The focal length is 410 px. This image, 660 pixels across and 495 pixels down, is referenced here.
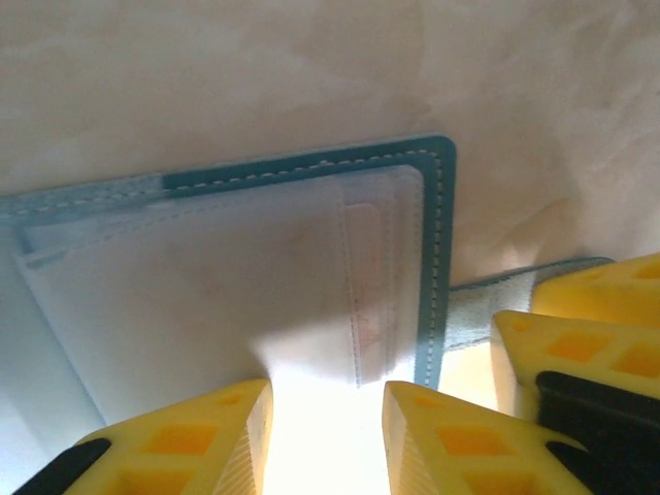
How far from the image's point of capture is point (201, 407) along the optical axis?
75mm

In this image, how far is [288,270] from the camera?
9.0 cm

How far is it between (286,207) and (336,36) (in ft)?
0.108

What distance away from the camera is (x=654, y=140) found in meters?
0.101

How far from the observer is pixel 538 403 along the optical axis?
68mm

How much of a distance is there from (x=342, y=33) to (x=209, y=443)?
0.239ft

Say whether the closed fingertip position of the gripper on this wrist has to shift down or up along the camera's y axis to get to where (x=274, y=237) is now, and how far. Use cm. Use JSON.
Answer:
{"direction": "up", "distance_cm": 3.7}

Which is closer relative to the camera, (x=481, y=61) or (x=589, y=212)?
(x=481, y=61)

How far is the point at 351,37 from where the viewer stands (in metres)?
0.072

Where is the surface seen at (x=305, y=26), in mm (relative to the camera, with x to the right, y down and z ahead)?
(-3, -38, 69)

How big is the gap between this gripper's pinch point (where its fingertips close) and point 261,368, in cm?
1.8

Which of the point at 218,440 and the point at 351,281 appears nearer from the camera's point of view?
the point at 218,440

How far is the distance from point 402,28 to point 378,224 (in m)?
0.039

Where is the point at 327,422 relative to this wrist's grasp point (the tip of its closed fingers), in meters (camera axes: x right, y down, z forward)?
(0.000, 0.015, 0.022)

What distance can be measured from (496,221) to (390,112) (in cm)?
4.1

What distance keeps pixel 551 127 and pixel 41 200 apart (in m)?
0.105

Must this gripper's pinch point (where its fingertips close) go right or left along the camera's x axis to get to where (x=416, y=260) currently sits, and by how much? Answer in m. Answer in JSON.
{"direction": "right", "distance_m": 0.022}

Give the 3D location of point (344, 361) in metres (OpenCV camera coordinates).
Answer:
(0.006, 0.029, 0.106)

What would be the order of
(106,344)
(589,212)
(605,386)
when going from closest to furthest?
(605,386) → (106,344) → (589,212)

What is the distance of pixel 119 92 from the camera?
6.6 cm

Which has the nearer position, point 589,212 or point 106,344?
point 106,344

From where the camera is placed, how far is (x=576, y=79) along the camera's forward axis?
0.287 feet

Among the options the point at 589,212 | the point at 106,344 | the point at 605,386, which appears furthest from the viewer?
the point at 589,212

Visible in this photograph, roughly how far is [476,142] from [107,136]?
73 millimetres

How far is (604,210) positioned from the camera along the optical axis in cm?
10.8

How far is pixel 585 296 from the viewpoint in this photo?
10.1 cm

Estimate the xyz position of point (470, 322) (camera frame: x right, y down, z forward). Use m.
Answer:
(0.041, 0.020, 0.113)
